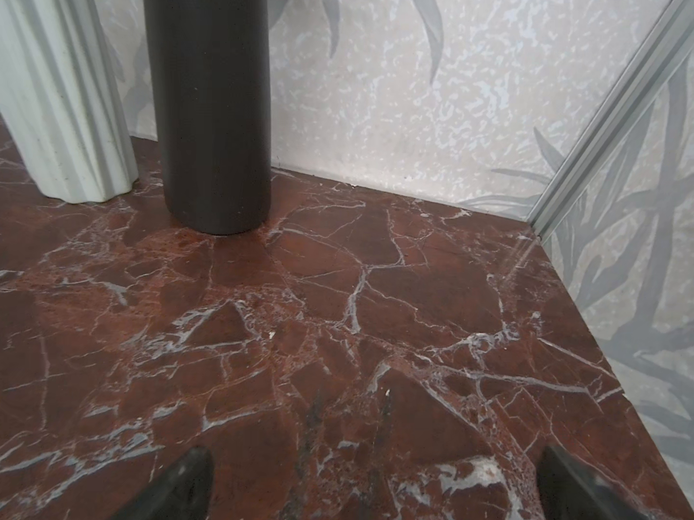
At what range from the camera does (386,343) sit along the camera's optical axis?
284 mm

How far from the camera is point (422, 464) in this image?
22.1cm

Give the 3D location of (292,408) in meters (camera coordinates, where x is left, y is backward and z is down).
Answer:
(0.038, -0.233, 0.099)

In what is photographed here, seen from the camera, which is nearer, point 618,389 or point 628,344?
point 618,389

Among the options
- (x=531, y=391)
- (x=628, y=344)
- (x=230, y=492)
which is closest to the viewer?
(x=230, y=492)

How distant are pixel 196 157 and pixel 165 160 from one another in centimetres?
3.7

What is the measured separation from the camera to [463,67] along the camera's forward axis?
1.317 feet

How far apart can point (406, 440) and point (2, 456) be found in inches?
9.20

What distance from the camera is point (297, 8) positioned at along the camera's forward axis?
0.374 meters

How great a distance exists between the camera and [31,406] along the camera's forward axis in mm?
207

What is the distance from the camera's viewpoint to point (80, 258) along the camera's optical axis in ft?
0.941

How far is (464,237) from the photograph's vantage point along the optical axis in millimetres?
420

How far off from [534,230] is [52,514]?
0.587 meters

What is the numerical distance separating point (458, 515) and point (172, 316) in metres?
0.245

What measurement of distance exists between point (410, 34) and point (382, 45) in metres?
0.034

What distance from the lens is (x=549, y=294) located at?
14.82 inches

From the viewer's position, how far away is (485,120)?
17.24 inches

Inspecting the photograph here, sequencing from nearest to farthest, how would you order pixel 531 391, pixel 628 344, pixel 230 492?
pixel 230 492 → pixel 531 391 → pixel 628 344

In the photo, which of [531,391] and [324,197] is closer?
[531,391]

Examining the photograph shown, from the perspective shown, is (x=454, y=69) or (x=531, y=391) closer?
(x=531, y=391)

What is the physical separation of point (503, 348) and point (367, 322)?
0.449 feet

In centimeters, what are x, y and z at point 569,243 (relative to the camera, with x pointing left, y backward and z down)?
(-33.1, -46.4, -2.2)

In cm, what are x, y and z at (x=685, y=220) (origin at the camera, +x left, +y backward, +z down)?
(-35.9, -32.3, -4.0)
